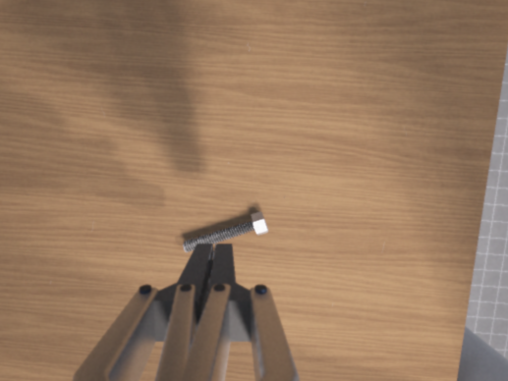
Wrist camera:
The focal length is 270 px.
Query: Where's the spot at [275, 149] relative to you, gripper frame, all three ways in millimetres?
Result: It's 44 millimetres right, 60 millimetres up and 71 millimetres forward.
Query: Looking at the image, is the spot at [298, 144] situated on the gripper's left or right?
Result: Looks like right.
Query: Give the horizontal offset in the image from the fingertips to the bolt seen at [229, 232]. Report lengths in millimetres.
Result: Should be 7 millimetres right.
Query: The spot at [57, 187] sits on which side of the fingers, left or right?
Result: Left, that's it.
